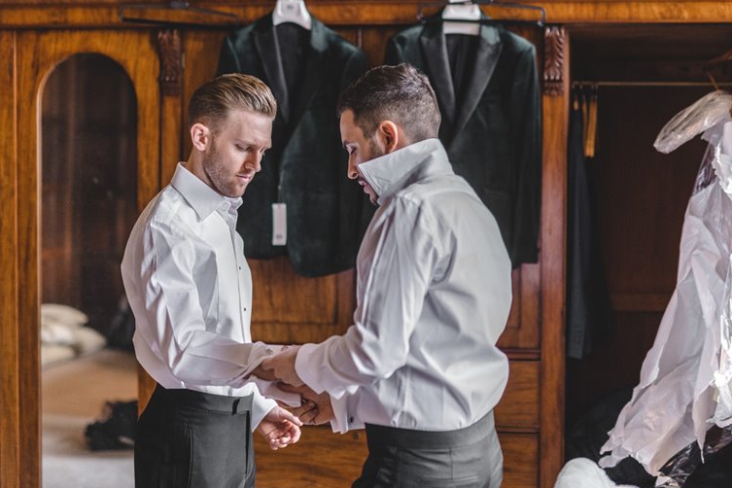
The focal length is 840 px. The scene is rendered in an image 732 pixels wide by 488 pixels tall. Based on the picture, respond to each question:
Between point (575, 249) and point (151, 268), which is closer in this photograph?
point (151, 268)

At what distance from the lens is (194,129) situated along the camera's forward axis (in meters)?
2.06

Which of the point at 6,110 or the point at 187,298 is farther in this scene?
the point at 6,110

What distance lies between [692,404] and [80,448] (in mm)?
2131

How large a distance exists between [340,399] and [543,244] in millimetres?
1191

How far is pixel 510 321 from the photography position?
2.82 metres

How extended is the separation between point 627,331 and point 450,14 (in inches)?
69.0

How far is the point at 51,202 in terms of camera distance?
3.06 metres

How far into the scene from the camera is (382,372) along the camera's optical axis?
5.46ft

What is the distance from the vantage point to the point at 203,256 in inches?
78.8

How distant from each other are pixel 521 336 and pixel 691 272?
598 mm

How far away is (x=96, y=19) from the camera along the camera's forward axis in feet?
9.72

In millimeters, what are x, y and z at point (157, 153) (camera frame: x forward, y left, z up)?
(2959, 732, 321)

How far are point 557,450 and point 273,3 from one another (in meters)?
1.81

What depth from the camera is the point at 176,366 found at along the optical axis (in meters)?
1.91

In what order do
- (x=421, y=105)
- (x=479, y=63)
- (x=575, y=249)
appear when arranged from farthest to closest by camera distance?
(x=575, y=249) → (x=479, y=63) → (x=421, y=105)

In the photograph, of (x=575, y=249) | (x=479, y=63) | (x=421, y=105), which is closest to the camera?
(x=421, y=105)

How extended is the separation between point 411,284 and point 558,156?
1.30m

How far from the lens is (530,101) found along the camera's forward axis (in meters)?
2.72

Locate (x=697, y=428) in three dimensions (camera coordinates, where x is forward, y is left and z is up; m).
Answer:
(2.60, -1.04, -0.58)

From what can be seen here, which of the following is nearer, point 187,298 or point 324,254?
point 187,298

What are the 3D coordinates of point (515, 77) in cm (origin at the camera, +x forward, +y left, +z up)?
(273, -50, 55)

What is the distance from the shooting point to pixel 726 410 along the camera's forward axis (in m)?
2.56
